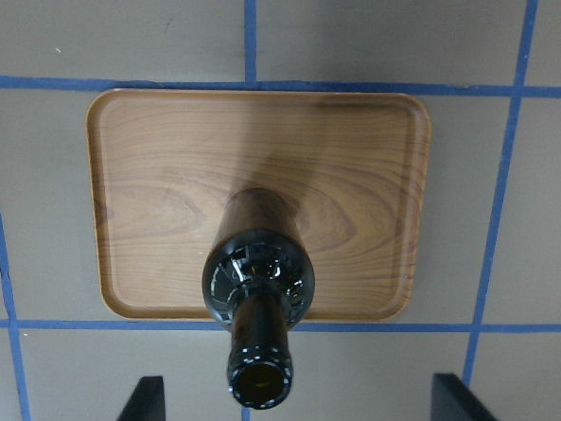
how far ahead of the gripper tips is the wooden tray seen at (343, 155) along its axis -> ~0.260 m
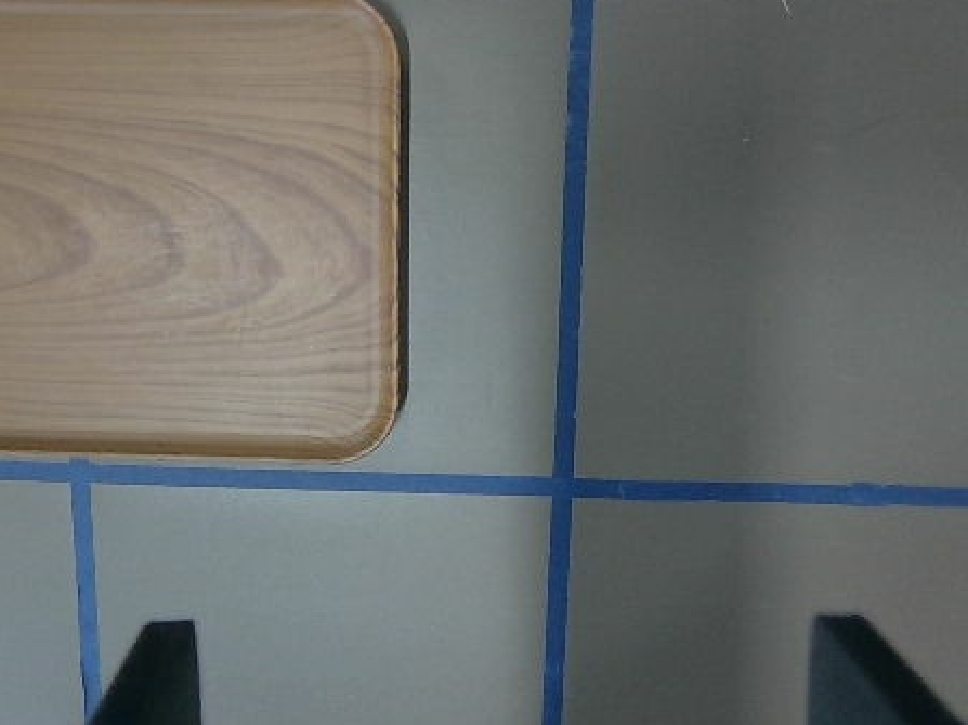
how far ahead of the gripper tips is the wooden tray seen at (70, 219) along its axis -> ~0.326 m
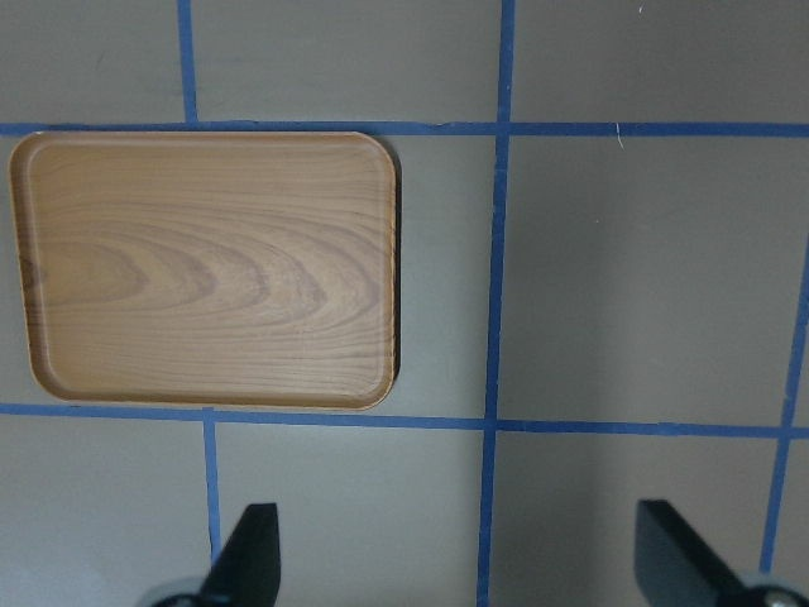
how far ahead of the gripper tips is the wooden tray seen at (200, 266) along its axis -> ~0.326 m
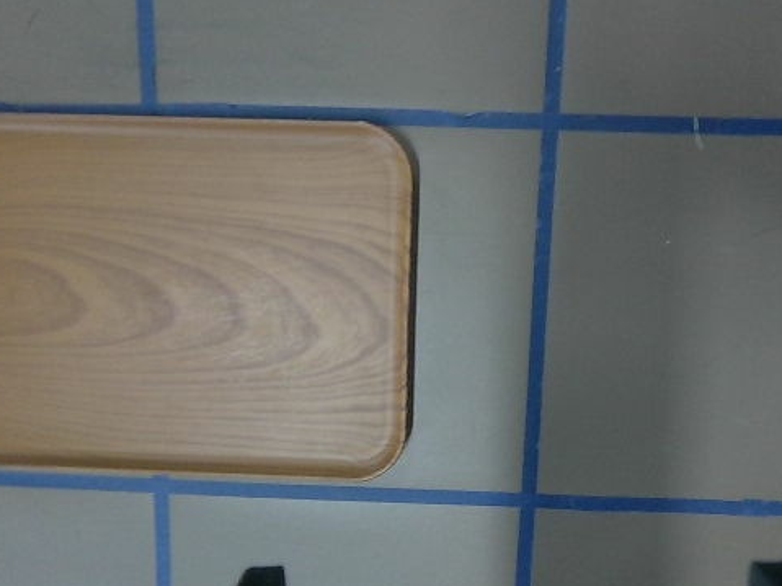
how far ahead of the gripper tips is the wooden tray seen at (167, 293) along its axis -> ~0.320 m
